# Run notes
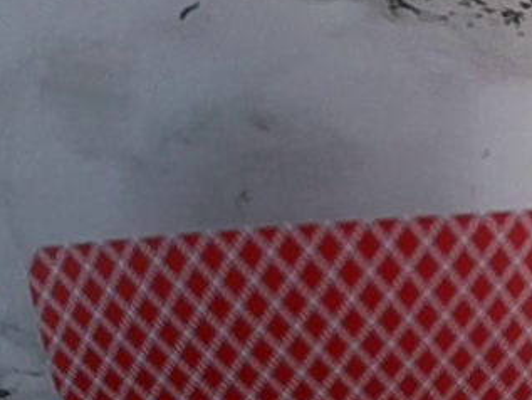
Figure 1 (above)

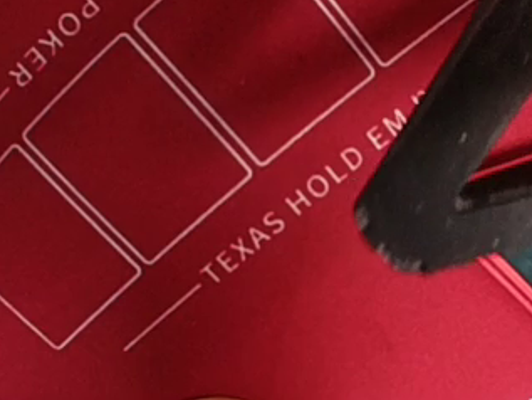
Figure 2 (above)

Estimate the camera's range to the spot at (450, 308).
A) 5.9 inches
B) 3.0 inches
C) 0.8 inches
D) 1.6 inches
A)
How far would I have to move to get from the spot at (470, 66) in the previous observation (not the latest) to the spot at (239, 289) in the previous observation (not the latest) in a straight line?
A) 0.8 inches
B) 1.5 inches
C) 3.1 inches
B)
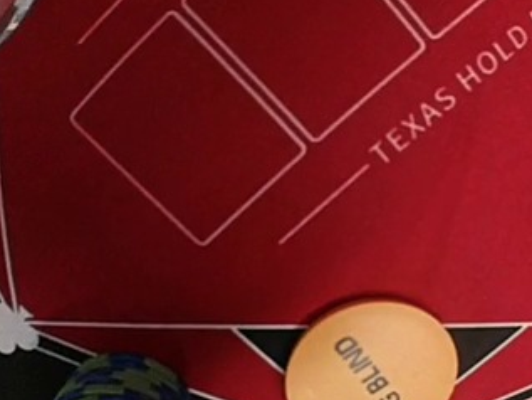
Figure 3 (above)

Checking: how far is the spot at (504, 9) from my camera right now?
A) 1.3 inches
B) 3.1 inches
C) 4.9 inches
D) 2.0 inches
C)
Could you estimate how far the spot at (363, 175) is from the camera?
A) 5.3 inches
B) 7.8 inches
A)
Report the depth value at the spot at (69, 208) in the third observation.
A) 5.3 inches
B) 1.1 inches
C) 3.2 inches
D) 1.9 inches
A)
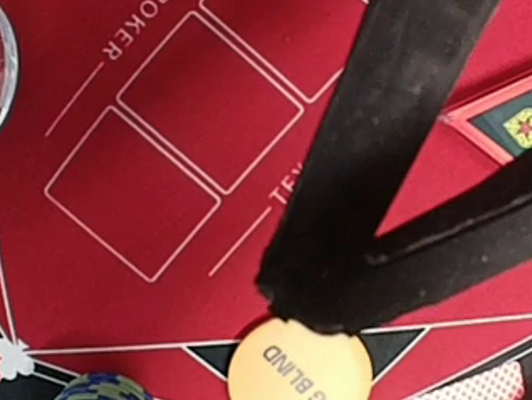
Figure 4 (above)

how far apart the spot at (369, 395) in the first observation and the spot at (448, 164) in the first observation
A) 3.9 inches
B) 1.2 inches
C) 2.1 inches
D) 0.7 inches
B)
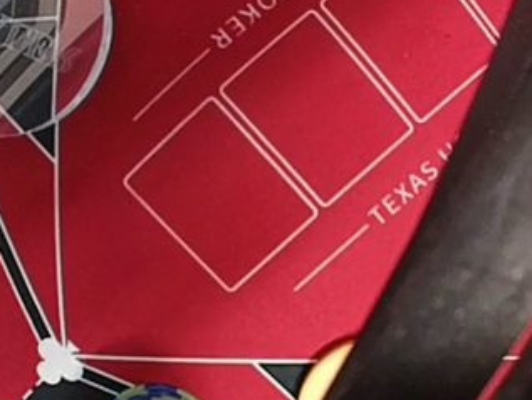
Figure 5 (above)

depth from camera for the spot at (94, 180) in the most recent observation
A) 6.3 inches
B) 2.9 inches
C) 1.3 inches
A)
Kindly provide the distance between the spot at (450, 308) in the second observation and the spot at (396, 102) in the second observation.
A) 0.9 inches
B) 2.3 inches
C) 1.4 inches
B)
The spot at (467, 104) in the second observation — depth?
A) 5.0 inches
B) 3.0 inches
B)
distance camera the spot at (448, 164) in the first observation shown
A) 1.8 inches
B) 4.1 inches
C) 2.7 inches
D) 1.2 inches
C)
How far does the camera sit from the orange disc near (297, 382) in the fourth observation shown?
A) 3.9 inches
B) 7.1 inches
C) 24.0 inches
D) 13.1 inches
B)
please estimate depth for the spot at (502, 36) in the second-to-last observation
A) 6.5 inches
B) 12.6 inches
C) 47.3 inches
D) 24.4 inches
A)
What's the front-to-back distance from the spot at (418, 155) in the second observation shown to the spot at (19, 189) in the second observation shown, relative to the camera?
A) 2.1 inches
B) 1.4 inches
A)
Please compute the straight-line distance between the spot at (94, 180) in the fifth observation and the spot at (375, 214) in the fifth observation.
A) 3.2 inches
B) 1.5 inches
A)
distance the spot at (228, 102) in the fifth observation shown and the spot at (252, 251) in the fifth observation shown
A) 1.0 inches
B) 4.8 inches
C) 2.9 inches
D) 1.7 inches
D)
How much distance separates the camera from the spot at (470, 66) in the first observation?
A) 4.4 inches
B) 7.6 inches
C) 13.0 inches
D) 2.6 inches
D)
